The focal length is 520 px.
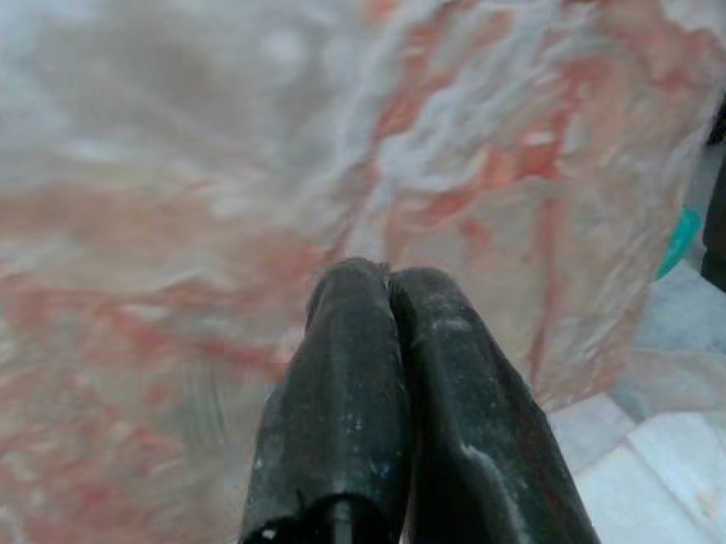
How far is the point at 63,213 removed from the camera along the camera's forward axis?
0.961 ft

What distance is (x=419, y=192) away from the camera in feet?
1.26

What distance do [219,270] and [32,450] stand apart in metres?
0.21

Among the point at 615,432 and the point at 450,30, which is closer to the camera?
the point at 450,30

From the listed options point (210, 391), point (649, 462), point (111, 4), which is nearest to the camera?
point (111, 4)

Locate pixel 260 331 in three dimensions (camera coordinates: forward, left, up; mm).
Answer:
(406, 82, -46)

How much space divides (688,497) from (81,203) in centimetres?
96.1

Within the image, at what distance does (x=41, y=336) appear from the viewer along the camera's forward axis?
0.34 m

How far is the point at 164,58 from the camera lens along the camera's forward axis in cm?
26.4

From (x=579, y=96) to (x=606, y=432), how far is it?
71.6 cm

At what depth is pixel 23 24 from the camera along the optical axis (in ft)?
0.76

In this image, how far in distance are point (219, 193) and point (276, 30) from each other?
0.10m

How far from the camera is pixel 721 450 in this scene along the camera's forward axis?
0.89m

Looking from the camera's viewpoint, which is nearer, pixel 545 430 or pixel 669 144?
pixel 545 430

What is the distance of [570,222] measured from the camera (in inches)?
18.68

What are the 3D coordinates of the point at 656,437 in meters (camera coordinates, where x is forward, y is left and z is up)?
(0.912, -0.500, -0.282)

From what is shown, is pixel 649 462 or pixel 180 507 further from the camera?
pixel 649 462

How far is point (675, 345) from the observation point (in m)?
1.03

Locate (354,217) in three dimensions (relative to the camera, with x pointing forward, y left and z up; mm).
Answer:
(374, 7, 40)

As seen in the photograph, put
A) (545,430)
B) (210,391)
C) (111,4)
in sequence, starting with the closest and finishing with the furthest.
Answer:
(545,430), (111,4), (210,391)

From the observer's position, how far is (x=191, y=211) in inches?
12.72

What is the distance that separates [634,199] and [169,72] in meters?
0.42
